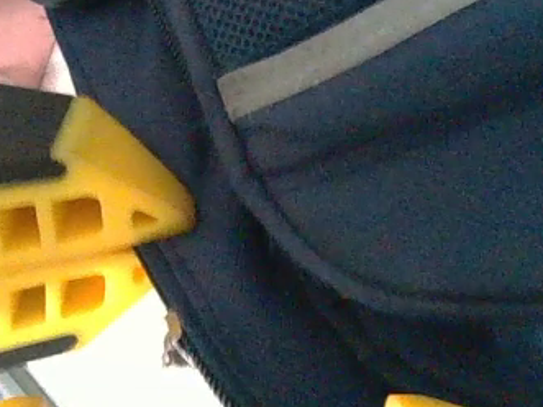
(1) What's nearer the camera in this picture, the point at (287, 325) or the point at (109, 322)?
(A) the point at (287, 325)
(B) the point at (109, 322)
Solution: (A) the point at (287, 325)
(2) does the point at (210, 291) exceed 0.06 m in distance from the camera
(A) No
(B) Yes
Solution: (B) Yes
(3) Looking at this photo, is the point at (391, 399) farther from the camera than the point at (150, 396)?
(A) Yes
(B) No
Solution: (B) No
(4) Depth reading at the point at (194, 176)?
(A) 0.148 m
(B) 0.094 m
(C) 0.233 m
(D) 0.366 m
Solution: (A) 0.148 m
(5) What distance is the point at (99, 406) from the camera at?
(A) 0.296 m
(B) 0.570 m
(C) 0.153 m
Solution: (A) 0.296 m
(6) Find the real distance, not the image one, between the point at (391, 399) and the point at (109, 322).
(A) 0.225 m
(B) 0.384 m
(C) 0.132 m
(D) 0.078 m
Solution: (D) 0.078 m
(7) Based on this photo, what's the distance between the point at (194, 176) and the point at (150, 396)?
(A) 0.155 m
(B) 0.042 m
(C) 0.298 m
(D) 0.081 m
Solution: (A) 0.155 m
